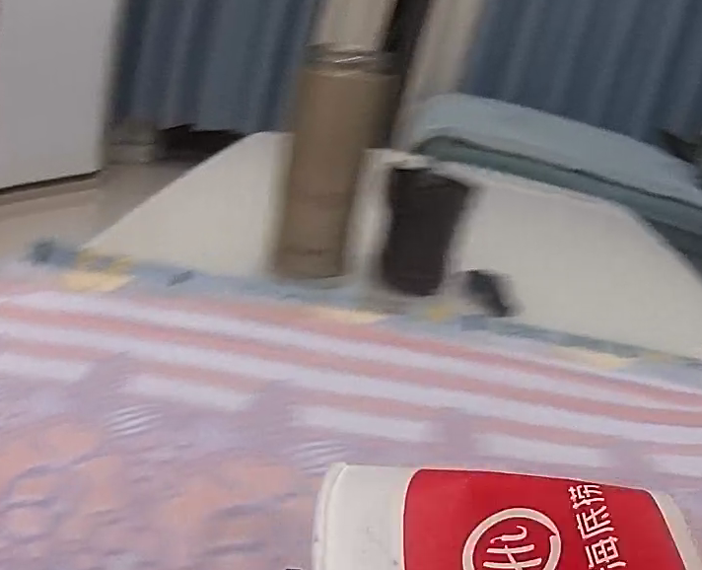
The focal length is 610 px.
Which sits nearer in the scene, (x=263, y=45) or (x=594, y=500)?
(x=594, y=500)

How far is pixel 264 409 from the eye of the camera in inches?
12.47

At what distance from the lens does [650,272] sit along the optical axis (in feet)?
2.247

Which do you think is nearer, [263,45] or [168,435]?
[168,435]

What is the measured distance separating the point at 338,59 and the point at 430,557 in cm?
38.5

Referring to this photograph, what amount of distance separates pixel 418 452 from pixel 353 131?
0.250 metres

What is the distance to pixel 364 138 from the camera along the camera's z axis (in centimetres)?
45.3

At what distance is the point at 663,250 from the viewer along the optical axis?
799 millimetres

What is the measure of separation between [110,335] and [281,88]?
75.82 inches

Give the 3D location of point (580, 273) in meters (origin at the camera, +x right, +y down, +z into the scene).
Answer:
(0.243, -0.017, 0.621)

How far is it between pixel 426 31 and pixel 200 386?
6.575 feet

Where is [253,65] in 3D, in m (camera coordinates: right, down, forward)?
(-0.387, -0.803, 2.114)

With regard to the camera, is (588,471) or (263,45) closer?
(588,471)

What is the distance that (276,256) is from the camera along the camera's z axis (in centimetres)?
49.1

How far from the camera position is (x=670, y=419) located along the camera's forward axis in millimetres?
353

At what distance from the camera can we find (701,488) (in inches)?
11.34

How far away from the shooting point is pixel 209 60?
212.1cm

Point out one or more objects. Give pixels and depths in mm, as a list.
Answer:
- white table (617, 261): 695 mm
- tan cylinder (331, 163): 451 mm
- pink patterned cloth (26, 557): 204 mm
- dark bin (425, 227): 477 mm
